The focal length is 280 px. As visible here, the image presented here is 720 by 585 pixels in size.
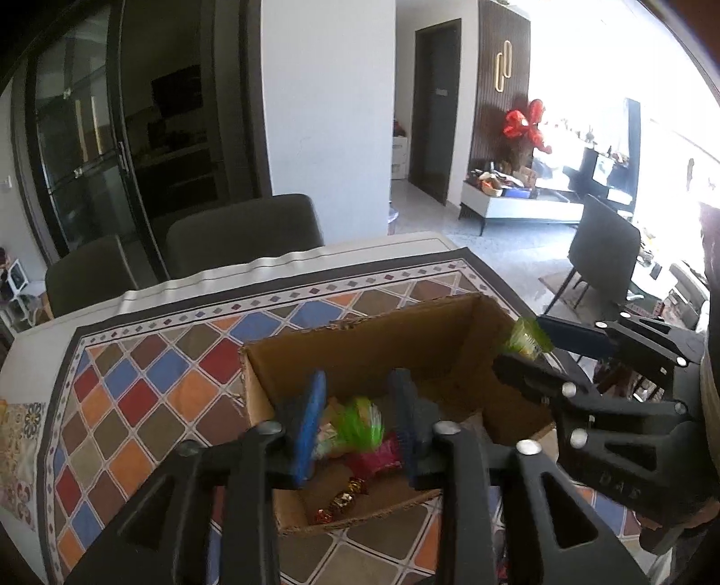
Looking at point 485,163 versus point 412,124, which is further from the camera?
point 412,124

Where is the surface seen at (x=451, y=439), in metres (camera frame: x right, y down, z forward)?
(0.027, 0.038, 0.069)

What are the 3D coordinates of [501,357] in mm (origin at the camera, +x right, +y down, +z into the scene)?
(75, 27, 128)

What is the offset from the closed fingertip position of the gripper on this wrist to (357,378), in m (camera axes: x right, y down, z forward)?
(0.001, 0.039, 0.145)

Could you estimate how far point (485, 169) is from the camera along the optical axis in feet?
6.810

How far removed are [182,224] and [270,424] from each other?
1.990ft

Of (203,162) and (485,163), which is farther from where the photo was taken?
(203,162)

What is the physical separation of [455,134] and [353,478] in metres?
2.769

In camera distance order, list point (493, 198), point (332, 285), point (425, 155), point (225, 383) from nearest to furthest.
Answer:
point (225, 383), point (332, 285), point (493, 198), point (425, 155)

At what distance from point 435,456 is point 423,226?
2.420 metres

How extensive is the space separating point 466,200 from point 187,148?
2.920m

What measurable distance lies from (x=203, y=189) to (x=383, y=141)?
93.38 inches

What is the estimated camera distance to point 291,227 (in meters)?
0.594

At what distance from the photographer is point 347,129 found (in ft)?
3.524

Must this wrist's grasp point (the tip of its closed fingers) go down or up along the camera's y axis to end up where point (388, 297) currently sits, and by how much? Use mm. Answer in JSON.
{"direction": "up", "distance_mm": 49}

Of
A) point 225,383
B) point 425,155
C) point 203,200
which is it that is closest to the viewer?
point 225,383

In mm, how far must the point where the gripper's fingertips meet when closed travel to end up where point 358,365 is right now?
131

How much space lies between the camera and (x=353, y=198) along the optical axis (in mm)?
1321

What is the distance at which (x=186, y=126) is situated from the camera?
2.220 m

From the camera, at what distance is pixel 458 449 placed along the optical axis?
65 millimetres

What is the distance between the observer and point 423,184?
3088mm

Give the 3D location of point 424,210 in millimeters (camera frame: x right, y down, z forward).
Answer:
(671, -946, 2567)

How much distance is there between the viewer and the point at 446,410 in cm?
30.3

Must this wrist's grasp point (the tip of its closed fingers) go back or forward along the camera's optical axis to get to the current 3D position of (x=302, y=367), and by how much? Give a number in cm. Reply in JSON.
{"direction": "forward", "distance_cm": 10.6}

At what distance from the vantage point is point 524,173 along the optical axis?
2.029m

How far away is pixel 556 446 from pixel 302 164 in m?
1.301
